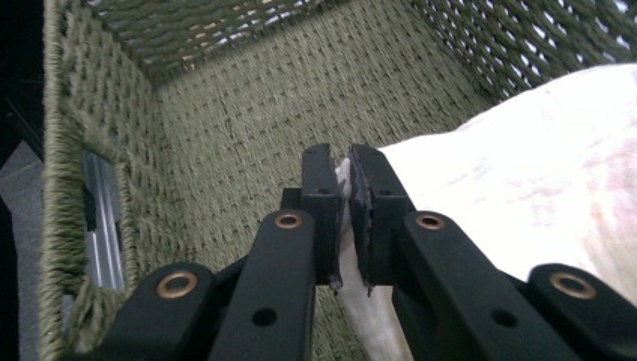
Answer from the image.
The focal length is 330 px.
Give the pixel coordinates of the cloth. It may not be in the frame, in which case answer "not visible". Answer: x=528, y=187
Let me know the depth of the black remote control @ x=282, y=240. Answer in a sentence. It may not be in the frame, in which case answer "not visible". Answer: not visible
